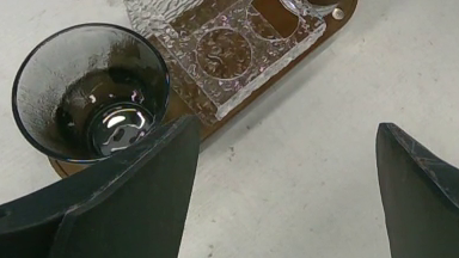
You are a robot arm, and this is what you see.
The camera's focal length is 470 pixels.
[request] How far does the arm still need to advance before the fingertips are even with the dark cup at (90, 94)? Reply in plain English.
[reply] The gripper's remaining advance to be level with the dark cup at (90, 94) is 10.3 cm.
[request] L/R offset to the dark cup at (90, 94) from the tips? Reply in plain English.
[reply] Measured left/right from the fingertips, the dark cup at (90, 94) sits 13.6 cm left.
